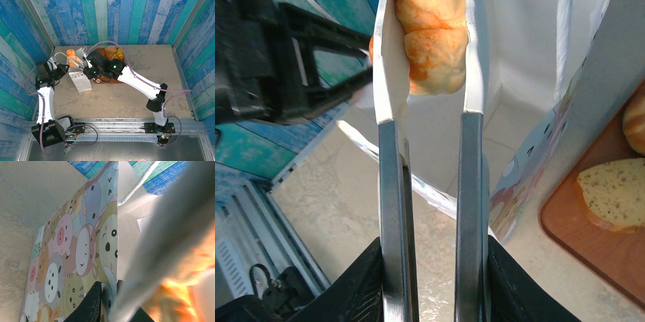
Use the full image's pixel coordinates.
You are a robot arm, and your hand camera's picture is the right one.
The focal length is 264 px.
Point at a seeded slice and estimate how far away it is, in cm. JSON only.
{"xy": [611, 193], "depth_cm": 32.5}
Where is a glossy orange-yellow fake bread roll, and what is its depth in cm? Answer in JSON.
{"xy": [431, 47], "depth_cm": 11.9}
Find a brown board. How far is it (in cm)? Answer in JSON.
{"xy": [591, 235], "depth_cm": 33.6}
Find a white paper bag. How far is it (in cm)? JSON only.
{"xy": [521, 100], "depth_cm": 41.2}
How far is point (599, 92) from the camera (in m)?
0.401
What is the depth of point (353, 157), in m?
0.489
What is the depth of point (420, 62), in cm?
12.3
